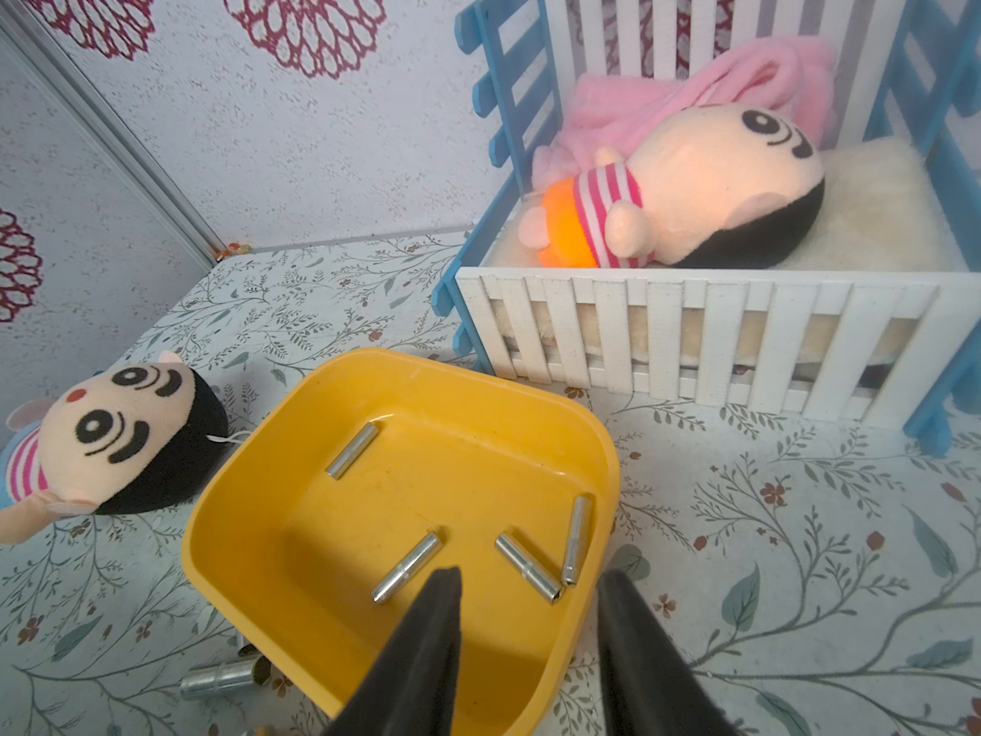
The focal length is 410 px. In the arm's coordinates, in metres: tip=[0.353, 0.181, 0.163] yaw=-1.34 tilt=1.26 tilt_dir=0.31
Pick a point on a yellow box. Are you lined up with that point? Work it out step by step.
Yellow box: pixel (484, 456)
Spot straight below the gripper: (605, 703)
Offset right in the image ≈ -0.069 m
Offset up in the image ≈ 0.135 m
Image right, in the arm's axes = (cos(yaw), sin(yaw)) = (cos(-1.34), sin(-1.34)) = (0.229, -0.973)
Image up, in the arm's axes = (-sin(yaw), cos(yaw)) = (0.973, 0.229)
Move = offset right · image right + offset up · image up = -0.069 · (0.229, -0.973) + 0.135 · (0.973, 0.229) = (0.116, 0.098) m
New position = tip + move = (0.353, 0.181) + (0.116, 0.098) = (0.469, 0.279) m
Distance to move = √(0.116² + 0.098²) = 0.152 m
Lined up (within 0.02 m)? 0.152 ≥ 0.02, so no
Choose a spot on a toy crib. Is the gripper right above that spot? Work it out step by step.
Toy crib: pixel (970, 308)
Spot straight below the gripper: (605, 703)
Offset right in the image ≈ 0.188 m
Offset up in the image ≈ 0.113 m
Image right, in the arm's axes = (cos(yaw), sin(yaw)) = (cos(-1.34), sin(-1.34)) = (0.229, -0.973)
Image up, in the arm's axes = (-sin(yaw), cos(yaw)) = (0.973, 0.229)
Move = offset right · image right + offset up · image up = 0.188 · (0.229, -0.973) + 0.113 · (0.973, 0.229) = (0.153, -0.157) m
New position = tip + move = (0.353, 0.181) + (0.153, -0.157) = (0.506, 0.024) m
Distance to move = √(0.153² + (-0.157)²) = 0.219 m
Lined up (within 0.02 m)? 0.219 ≥ 0.02, so no
